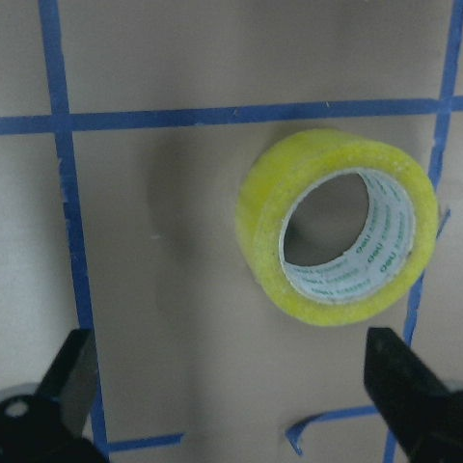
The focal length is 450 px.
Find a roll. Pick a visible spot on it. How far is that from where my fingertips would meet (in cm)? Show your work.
Where the fingertips would meet: pixel (229, 339), depth ~ 15.9 cm
Roll: pixel (350, 288), depth ~ 28.6 cm
Ahead = object depth - fingertip depth = 28.6 - 15.9 = 12.7 cm
Right of the fingertips ~ 8.6 cm
Down from the fingertips ~ -0.1 cm
Total distance = sqrt(ahead**2 + right**2 + down**2) = sqrt(12.7**2 + 8.6**2 + (-0.1)**2) = 15.3 cm
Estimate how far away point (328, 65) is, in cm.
27.2
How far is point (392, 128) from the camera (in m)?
0.292
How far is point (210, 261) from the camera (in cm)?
30.4
